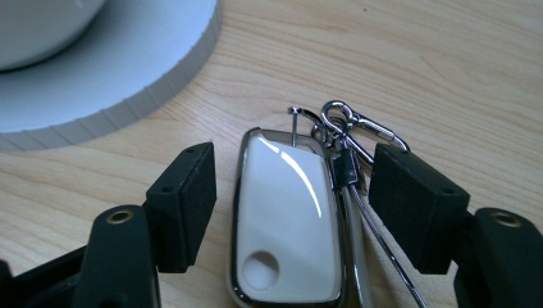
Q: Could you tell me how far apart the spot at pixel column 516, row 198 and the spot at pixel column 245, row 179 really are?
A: 119 millimetres
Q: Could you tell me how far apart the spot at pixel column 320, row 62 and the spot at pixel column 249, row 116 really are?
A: 51 millimetres
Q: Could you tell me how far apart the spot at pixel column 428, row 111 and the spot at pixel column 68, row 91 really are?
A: 169 millimetres
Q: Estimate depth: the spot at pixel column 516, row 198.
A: 121 millimetres
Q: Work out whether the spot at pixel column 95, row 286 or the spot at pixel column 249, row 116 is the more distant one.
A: the spot at pixel column 249, row 116
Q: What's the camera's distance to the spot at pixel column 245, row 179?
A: 104 millimetres
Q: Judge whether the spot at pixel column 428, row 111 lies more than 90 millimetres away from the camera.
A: yes
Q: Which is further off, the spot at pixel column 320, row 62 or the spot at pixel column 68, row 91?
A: the spot at pixel column 320, row 62
